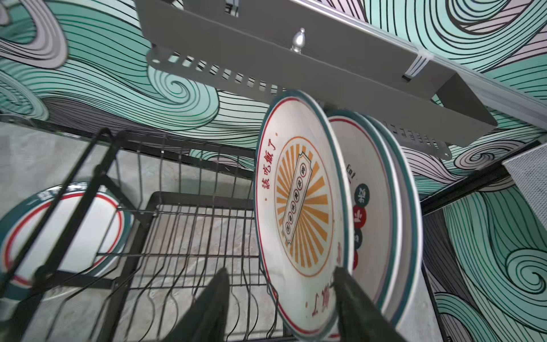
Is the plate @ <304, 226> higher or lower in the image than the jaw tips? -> Higher.
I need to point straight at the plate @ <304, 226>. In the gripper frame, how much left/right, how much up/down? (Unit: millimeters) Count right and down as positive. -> [24, 38]
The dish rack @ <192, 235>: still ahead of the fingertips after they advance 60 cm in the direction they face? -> No.
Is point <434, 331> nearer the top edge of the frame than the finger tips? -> No.
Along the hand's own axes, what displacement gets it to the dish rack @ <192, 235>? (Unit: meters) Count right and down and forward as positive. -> [-0.189, 0.219, 0.249]
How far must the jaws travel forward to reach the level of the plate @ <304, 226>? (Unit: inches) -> 3.1
